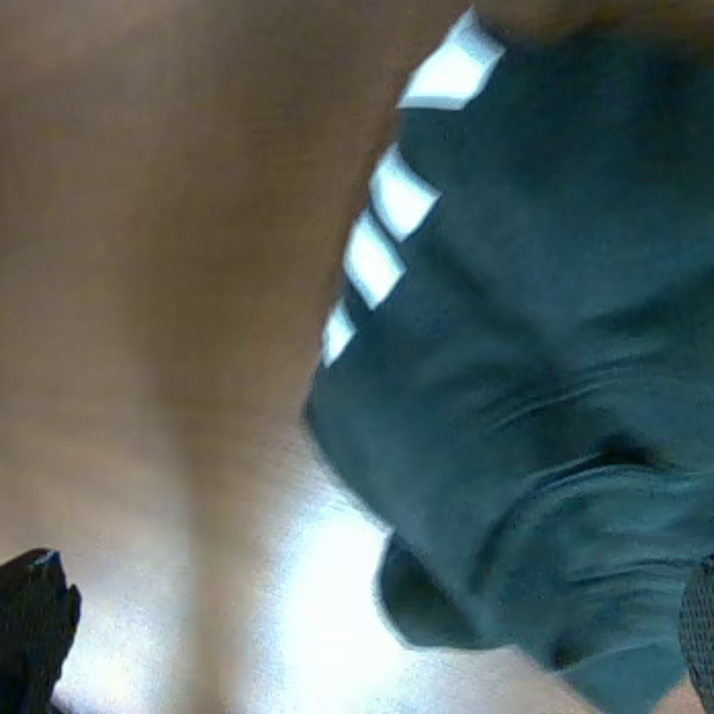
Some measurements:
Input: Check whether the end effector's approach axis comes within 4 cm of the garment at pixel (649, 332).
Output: No.
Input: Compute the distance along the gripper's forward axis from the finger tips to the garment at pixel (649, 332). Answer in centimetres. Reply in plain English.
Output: The garment at pixel (649, 332) lies ahead of the gripper tips, along the gripper axis, by 9.5 cm.
